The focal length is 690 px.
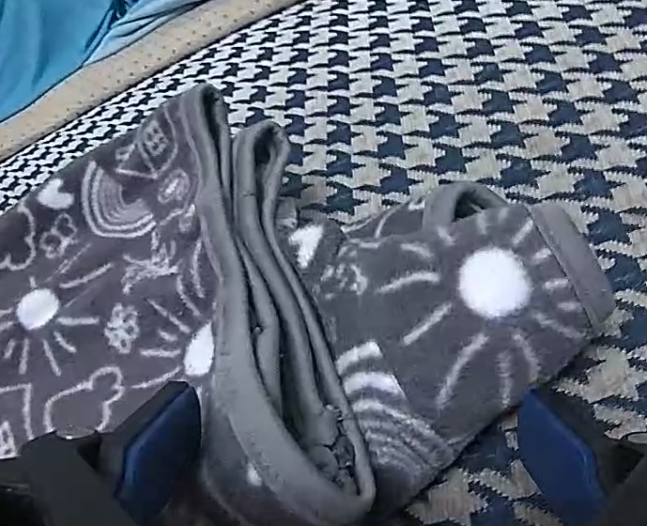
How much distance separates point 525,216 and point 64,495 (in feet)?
0.402

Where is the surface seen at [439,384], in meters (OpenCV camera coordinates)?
(0.028, 0.029, 0.165)

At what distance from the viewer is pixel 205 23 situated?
47.6 cm

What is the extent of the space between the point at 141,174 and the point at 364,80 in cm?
13.4

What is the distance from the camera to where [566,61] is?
0.284m

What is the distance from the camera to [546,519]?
16.4 centimetres

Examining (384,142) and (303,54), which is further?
(303,54)

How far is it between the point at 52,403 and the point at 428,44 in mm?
246

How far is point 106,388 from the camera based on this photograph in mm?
219

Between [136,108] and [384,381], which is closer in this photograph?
[384,381]

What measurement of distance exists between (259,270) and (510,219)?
0.073 metres

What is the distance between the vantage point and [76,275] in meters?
0.254

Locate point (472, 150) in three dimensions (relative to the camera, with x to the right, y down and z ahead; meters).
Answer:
(0.061, -0.045, 0.278)

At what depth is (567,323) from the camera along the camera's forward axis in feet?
0.520

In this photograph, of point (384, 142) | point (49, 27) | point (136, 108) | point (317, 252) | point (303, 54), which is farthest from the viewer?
point (49, 27)

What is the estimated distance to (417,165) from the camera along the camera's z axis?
29.0 centimetres

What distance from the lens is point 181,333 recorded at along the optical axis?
0.713 ft

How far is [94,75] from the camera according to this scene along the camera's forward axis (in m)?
0.513

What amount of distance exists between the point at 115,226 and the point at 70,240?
0.021 metres

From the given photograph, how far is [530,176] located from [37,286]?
19.2 cm

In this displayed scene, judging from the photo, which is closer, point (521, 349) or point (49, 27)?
point (521, 349)

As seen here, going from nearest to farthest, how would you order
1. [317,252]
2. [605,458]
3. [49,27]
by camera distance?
[605,458], [317,252], [49,27]

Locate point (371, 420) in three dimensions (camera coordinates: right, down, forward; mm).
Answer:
(11, 38, 167)
